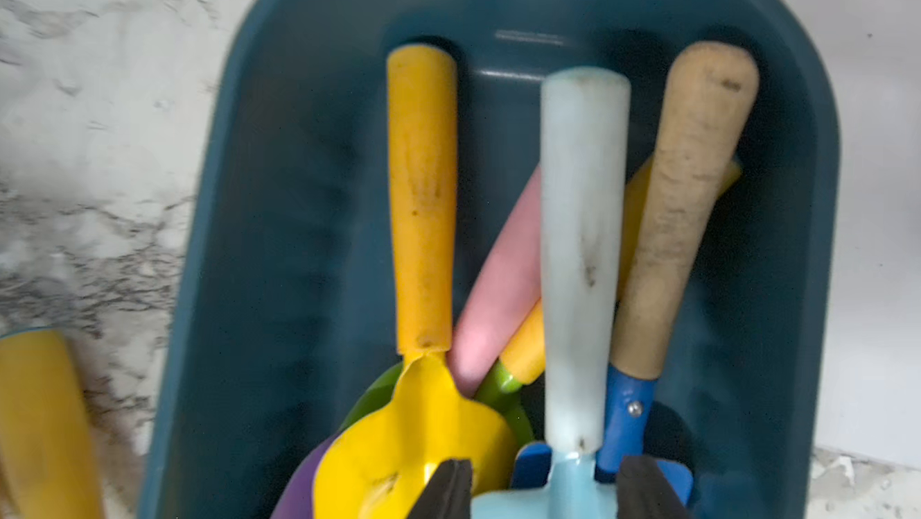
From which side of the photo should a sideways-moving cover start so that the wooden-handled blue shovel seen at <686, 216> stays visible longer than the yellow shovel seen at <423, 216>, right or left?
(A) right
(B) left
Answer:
B
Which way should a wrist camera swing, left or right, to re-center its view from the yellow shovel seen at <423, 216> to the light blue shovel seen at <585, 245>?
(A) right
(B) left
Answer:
A
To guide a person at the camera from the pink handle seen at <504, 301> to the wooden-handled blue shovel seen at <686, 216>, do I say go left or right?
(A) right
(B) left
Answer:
A
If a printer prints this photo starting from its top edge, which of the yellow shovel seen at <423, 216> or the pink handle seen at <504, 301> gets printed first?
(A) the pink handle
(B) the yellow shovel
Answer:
B
